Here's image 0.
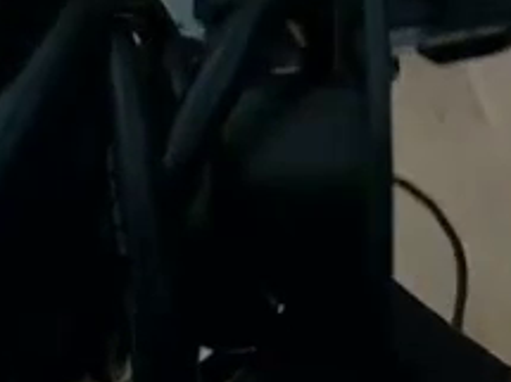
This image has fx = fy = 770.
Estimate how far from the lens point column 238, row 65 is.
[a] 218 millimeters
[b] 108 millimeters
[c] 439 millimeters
b

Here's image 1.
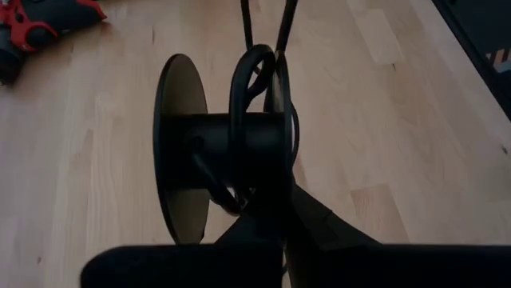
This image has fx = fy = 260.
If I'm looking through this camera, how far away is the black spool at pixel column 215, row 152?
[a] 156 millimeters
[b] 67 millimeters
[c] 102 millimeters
c

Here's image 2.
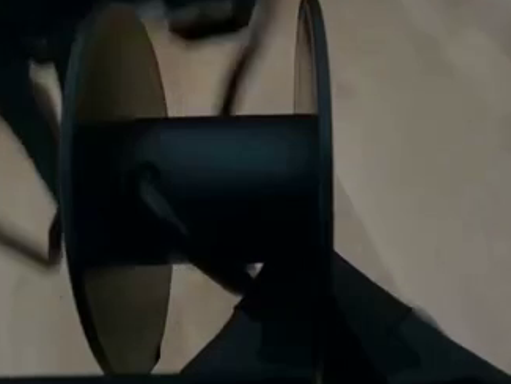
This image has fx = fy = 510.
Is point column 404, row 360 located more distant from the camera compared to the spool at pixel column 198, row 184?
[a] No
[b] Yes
a

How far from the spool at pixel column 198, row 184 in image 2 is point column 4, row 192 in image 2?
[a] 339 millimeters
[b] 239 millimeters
a

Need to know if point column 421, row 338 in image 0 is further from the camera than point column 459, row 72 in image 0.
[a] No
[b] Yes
a

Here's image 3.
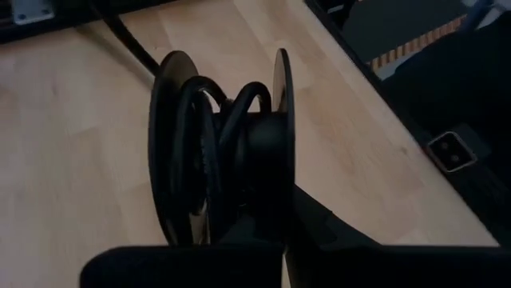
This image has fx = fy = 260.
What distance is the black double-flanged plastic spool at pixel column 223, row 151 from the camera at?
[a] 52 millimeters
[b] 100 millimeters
b

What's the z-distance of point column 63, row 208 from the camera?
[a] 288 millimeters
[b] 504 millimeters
a

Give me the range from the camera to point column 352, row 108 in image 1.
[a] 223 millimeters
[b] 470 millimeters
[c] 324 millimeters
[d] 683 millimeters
c

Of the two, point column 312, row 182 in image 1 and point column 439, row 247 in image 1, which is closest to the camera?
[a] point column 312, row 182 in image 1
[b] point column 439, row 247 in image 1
b

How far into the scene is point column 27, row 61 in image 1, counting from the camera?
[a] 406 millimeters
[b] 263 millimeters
a

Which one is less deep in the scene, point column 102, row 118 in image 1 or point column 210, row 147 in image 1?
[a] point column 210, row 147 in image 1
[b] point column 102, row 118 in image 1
a

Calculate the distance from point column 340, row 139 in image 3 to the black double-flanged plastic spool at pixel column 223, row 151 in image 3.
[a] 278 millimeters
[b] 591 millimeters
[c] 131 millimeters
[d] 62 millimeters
a

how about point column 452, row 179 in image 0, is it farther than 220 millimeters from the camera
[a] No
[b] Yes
b

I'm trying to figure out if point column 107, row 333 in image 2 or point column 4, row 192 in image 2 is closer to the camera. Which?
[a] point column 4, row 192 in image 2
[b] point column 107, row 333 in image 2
b

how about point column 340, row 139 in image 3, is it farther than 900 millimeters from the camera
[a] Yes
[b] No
b

